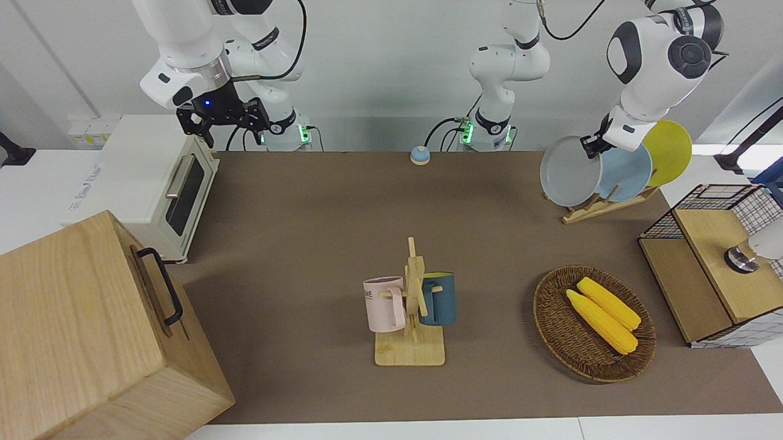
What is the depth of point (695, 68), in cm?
59.8
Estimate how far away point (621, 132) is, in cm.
73.1
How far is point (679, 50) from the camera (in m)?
0.601
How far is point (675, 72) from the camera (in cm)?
60.4
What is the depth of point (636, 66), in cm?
66.1
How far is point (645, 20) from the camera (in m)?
0.662
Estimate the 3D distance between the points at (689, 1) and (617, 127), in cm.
24.5
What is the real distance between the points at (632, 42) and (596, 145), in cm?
27.0
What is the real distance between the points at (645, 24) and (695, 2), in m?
0.122
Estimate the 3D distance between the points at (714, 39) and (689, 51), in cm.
11.4
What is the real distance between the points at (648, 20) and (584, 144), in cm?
26.5
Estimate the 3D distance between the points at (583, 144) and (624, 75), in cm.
19.2
